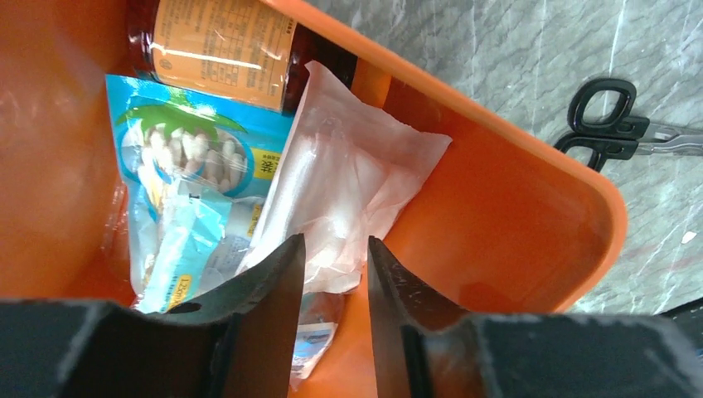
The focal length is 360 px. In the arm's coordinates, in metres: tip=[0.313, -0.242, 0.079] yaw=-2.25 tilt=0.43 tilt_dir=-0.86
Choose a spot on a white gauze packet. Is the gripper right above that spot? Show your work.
White gauze packet: at (339, 191)
Where the gripper would land: (335, 230)
Error right in the picture ≈ 0.002 m
Error up in the picture ≈ 0.020 m
Picture right, in the arm's axes = (cos(yaw), sin(yaw)) = (cos(-2.25), sin(-2.25)) = (-0.628, -0.778)
Picture up, in the arm's axes = (-sin(yaw), cos(yaw)) = (0.778, -0.628)
Move = error right × picture right + error up × picture up = 0.002 × (-0.628, -0.778) + 0.020 × (0.778, -0.628) = (0.014, -0.014) m
Target = tip + move = (0.313, -0.242) + (0.014, -0.014) = (0.327, -0.256) m
Distance to move = √(0.014² + (-0.014)²) = 0.01980 m
Lined up (within 0.02 m)? 0.01980 < 0.02, so yes
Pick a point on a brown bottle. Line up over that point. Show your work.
Brown bottle: at (224, 41)
Where the gripper would land: (335, 230)
Error right in the picture ≈ -0.040 m
Error up in the picture ≈ 0.076 m
Picture right, in the arm's axes = (cos(yaw), sin(yaw)) = (cos(-2.25), sin(-2.25)) = (-0.628, -0.778)
Picture up, in the arm's axes = (-sin(yaw), cos(yaw)) = (0.778, -0.628)
Move = error right × picture right + error up × picture up = -0.040 × (-0.628, -0.778) + 0.076 × (0.778, -0.628) = (0.084, -0.017) m
Target = tip + move = (0.313, -0.242) + (0.084, -0.017) = (0.397, -0.259) m
Distance to move = √(0.084² + (-0.017)²) = 0.086 m
Lined up to begin with (within 0.02 m)? 0.086 ≥ 0.02, so no
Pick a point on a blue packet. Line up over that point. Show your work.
Blue packet: at (191, 157)
Where the gripper would land: (335, 230)
Error right in the picture ≈ -0.059 m
Error up in the picture ≈ 0.031 m
Picture right, in the arm's axes = (cos(yaw), sin(yaw)) = (cos(-2.25), sin(-2.25)) = (-0.628, -0.778)
Picture up, in the arm's axes = (-sin(yaw), cos(yaw)) = (0.778, -0.628)
Move = error right × picture right + error up × picture up = -0.059 × (-0.628, -0.778) + 0.031 × (0.778, -0.628) = (0.061, 0.026) m
Target = tip + move = (0.313, -0.242) + (0.061, 0.026) = (0.374, -0.216) m
Distance to move = √(0.061² + 0.026²) = 0.066 m
Lined up to begin with (within 0.02 m)? 0.066 ≥ 0.02, so no
